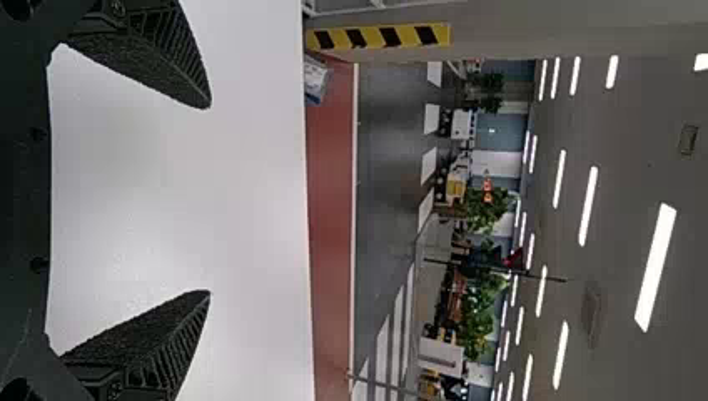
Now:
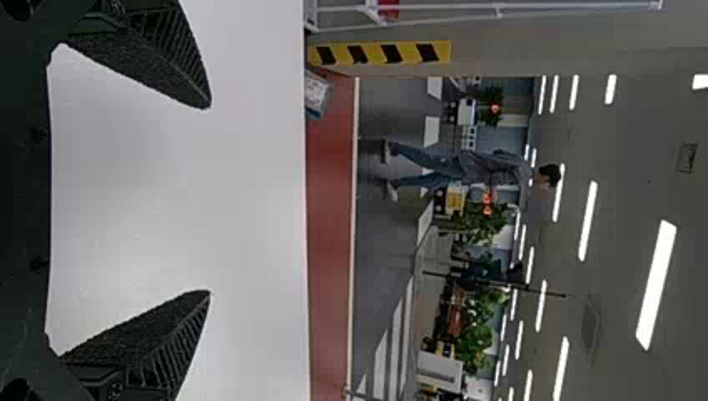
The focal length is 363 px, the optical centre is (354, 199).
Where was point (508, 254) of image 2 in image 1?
[508, 241]
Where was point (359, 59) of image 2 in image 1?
[358, 43]
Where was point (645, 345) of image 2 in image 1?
[643, 326]
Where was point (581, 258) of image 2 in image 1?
[582, 244]
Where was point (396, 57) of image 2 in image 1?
[395, 40]
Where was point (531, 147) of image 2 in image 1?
[532, 134]
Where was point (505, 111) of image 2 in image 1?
[505, 97]
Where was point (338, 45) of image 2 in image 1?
[336, 30]
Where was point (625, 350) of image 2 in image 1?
[624, 332]
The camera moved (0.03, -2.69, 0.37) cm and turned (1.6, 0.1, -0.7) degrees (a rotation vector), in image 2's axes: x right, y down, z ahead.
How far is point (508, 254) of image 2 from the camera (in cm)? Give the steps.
Same point in image 1: (508, 241)
Lens distortion: small
Corrected for the turn = (508, 241) rotated by (-1.6, -0.1, 0.7) degrees = (507, 253)
Shift in x = 507 - 508 = -1 px, too small to triangulate
Depth by eye ≈ 1085.4 cm
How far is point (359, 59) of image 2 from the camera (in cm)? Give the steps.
Same point in image 1: (358, 43)
Lens distortion: small
Corrected for the turn = (358, 43) rotated by (-1.6, -0.1, 0.7) degrees = (359, 55)
Shift in y = 55 - 59 = -4 px, too small to triangulate
Depth by eye ≈ 199.3 cm
